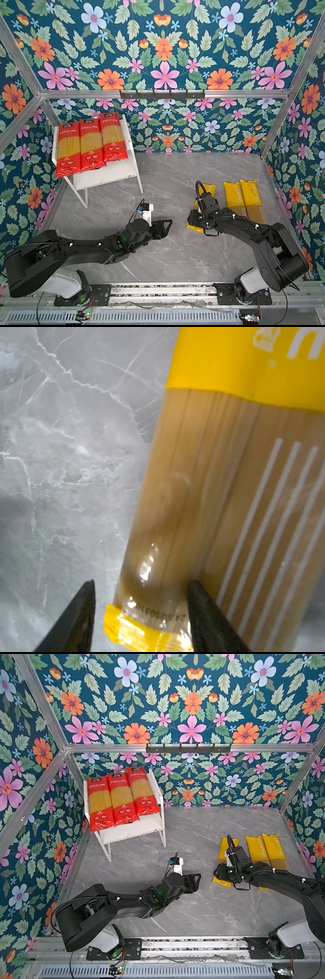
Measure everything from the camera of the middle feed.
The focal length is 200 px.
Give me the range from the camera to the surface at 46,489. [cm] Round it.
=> 15 centimetres
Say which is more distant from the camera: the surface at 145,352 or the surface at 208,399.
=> the surface at 145,352
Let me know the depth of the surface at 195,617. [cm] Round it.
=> 8 centimetres
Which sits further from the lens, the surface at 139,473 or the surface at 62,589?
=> the surface at 62,589
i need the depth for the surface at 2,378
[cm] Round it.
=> 15 centimetres
